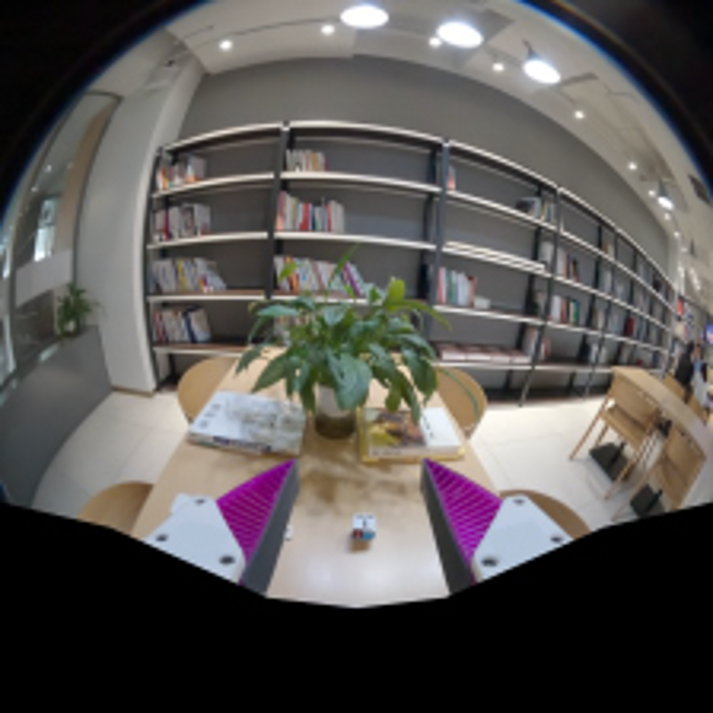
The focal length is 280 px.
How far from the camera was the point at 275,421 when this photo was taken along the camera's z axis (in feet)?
1.954

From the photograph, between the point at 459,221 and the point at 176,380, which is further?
the point at 176,380

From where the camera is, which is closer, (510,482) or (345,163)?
(510,482)

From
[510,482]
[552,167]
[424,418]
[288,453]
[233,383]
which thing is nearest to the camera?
[288,453]

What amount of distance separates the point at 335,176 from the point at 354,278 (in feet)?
2.342

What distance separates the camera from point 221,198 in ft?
5.542

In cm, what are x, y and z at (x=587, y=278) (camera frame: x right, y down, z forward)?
(244.5, -81.9, 208.3)

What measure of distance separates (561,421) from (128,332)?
12.452ft

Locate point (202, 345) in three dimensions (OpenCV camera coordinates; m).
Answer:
(-1.178, -0.078, 1.884)

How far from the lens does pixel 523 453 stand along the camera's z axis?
1625mm

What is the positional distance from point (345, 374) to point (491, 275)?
2139 millimetres

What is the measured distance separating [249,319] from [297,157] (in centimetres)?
129.6

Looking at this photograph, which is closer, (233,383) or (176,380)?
(233,383)

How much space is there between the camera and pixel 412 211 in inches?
72.74

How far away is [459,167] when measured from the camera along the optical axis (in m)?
1.700

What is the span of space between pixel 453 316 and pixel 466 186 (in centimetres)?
110.2

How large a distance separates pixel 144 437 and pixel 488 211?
3072 millimetres

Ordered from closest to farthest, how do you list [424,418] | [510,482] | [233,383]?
[424,418] → [233,383] → [510,482]

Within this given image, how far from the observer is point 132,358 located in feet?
5.632

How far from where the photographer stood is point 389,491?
476 mm

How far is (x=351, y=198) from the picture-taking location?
178.5cm

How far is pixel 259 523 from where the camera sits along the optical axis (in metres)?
0.090

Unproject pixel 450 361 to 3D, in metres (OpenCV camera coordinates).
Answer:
(0.690, 0.042, 1.988)
